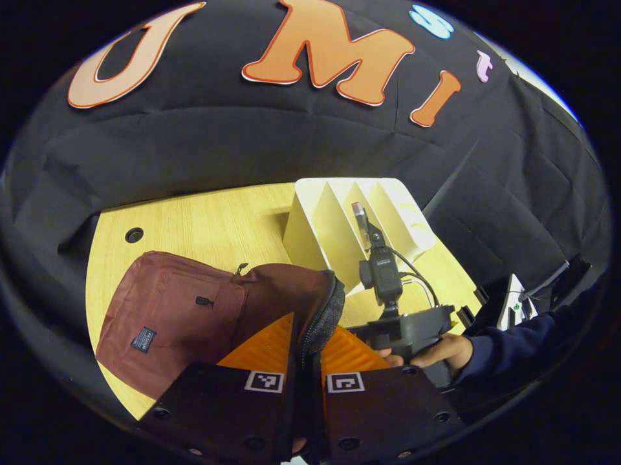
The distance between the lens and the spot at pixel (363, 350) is 0.090 m.
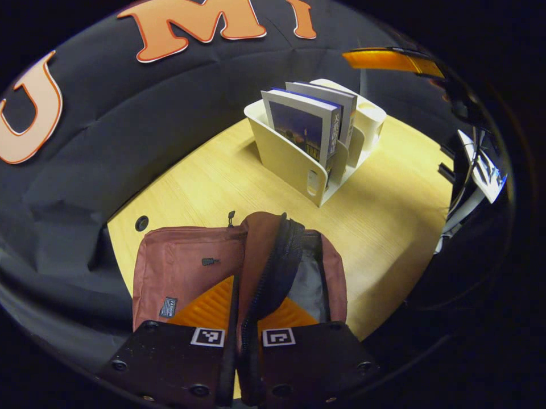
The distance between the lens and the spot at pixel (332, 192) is 0.420 m.
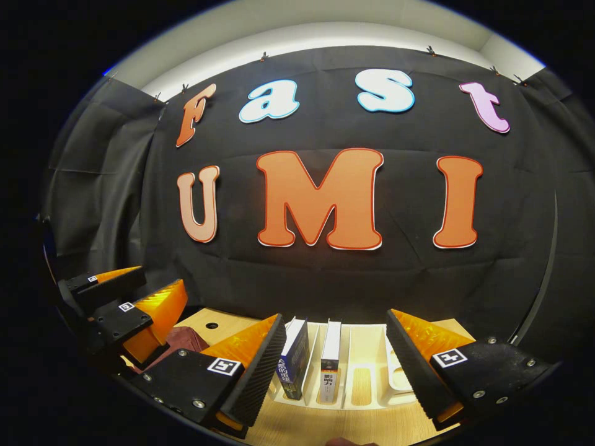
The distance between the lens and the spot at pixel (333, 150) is 0.513 m.
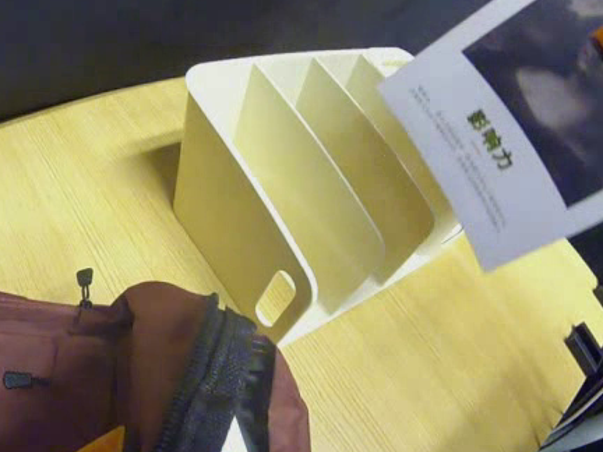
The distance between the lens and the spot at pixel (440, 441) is 0.420 m.
